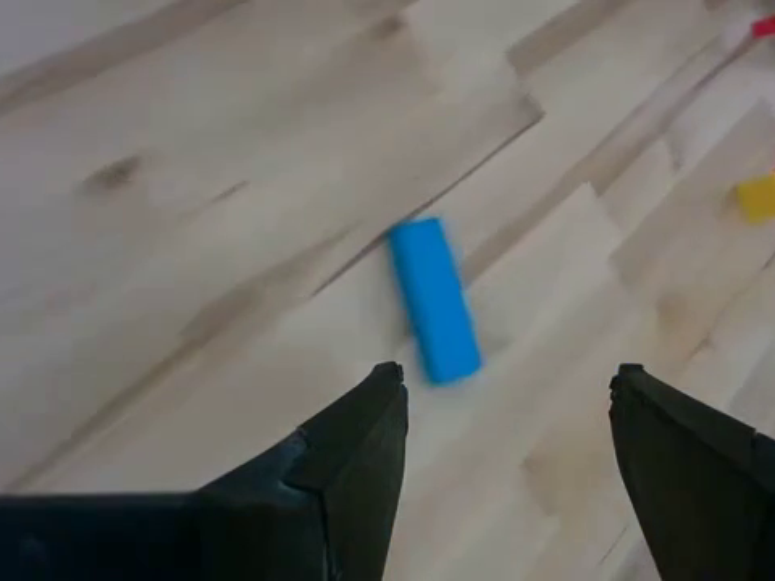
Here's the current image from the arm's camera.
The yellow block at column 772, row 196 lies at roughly 35.2 centimeters from the camera.
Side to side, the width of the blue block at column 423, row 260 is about 2.6 centimeters.
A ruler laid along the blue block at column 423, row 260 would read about 7.5 centimeters.
